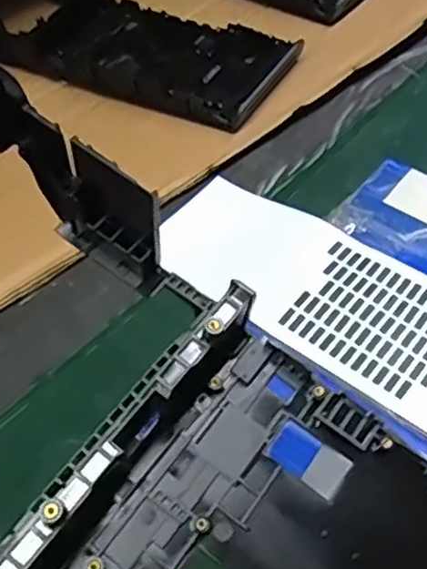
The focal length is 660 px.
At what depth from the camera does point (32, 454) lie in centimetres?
24.9

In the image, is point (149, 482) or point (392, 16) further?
point (392, 16)

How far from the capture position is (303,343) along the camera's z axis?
0.266m

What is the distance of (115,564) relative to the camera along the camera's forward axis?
0.135 m

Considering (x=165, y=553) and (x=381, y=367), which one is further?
(x=381, y=367)

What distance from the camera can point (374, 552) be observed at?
139mm

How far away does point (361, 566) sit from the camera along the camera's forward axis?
137mm

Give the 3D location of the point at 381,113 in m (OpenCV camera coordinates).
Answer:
(0.094, -0.095, 0.363)

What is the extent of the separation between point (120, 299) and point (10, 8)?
27.5cm

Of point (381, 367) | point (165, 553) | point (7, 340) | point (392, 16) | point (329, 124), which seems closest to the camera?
point (165, 553)

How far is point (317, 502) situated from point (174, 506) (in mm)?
31

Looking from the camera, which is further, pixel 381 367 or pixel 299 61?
pixel 299 61

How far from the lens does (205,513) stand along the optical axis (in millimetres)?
140

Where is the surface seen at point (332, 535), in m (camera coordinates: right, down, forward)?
(0.026, 0.054, 0.140)

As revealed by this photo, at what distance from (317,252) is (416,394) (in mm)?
79

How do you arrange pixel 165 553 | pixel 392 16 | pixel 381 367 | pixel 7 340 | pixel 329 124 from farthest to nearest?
pixel 392 16 → pixel 329 124 → pixel 7 340 → pixel 381 367 → pixel 165 553

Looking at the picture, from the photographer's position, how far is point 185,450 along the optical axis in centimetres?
14.6

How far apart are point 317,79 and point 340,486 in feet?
0.902

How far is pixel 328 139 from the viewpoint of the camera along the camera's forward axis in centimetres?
35.5

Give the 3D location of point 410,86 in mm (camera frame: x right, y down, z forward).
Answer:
(114, -114, 374)

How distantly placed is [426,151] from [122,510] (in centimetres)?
26.8

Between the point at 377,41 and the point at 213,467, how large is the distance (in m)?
0.309

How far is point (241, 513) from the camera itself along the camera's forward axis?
141mm
